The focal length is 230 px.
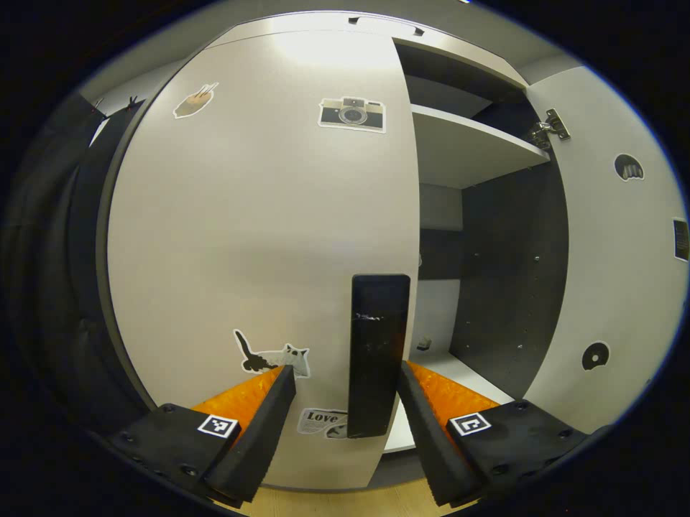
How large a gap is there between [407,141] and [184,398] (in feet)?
1.099

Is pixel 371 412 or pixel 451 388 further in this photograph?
pixel 371 412

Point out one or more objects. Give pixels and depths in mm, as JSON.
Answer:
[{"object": "pale-grey stickered double-door cabinet", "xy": [257, 237], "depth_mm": 143}]

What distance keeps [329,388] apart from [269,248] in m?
0.131

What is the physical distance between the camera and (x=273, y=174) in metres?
0.140

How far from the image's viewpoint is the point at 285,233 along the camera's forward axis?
144mm

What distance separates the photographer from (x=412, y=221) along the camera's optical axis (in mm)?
152

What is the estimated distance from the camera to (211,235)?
5.47 inches

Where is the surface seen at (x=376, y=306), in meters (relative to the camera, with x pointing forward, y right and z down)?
(0.121, 0.017, 0.030)

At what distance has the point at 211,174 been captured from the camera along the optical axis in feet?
0.443

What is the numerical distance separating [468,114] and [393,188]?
0.436 metres

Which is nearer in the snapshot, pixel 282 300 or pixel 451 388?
pixel 451 388

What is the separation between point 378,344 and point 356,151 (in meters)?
0.144

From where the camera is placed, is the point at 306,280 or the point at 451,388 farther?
the point at 306,280

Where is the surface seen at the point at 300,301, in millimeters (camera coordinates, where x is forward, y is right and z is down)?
(148, -30, 33)

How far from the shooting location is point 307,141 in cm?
14.1

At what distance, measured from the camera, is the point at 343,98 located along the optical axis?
14.0cm

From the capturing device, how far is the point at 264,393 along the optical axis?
10.1 centimetres
